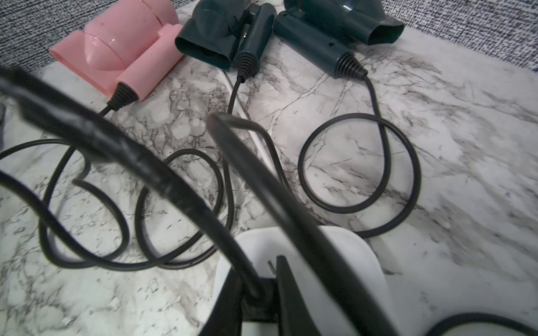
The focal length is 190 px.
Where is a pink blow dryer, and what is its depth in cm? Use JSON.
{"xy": [124, 53], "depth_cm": 24.1}
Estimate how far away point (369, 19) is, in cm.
20.2
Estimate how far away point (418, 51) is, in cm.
24.0
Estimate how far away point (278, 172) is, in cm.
17.2
